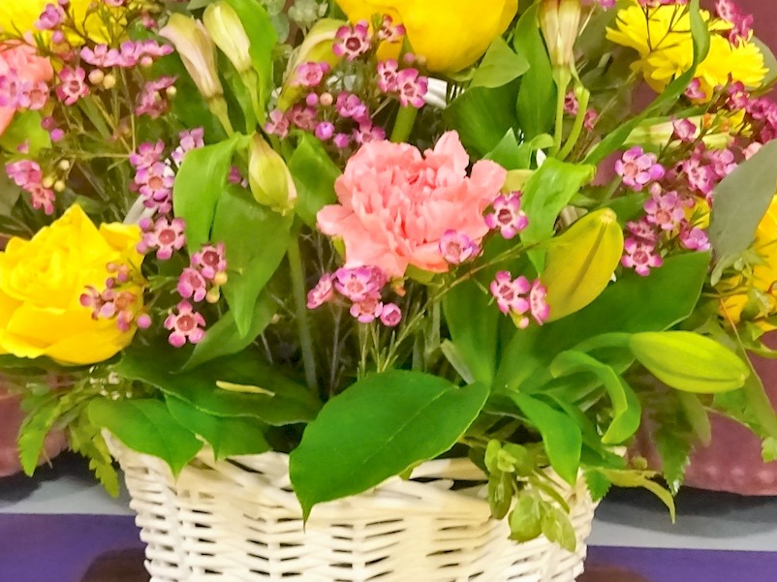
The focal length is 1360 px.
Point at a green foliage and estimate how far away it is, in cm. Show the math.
Pixel: (379, 433)
Endpoints: (292, 478), (481, 383)
Span in pixels = sqrt((481 - 292)^2 + (478 - 383)^2) = 212 px
Physical span ≈ 8.6 cm
Depth = focal length * physical span / span in pixels = 1360 * 8.6 / 212 = 55.2 cm
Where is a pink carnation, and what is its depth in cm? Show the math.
Pixel: (409, 203)
Endpoints: (321, 230), (506, 173)
Span in pixels = sqrt((506 - 321)^2 + (230 - 173)^2) = 194 px
Physical span ≈ 7.4 cm
Depth = focal length * physical span / span in pixels = 1360 * 7.4 / 194 = 51.9 cm
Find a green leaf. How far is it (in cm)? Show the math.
Pixel: (223, 383)
Endpoints: (118, 361), (318, 407)
Span in pixels = sqrt((318 - 118)^2 + (407 - 361)^2) = 205 px
Physical span ≈ 9.1 cm
Depth = focal length * physical span / span in pixels = 1360 * 9.1 / 205 = 60.4 cm
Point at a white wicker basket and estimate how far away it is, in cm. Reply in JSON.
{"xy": [351, 575], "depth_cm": 61.9}
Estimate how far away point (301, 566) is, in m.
0.622
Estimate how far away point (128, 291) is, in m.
0.551
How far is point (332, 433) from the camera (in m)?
0.552
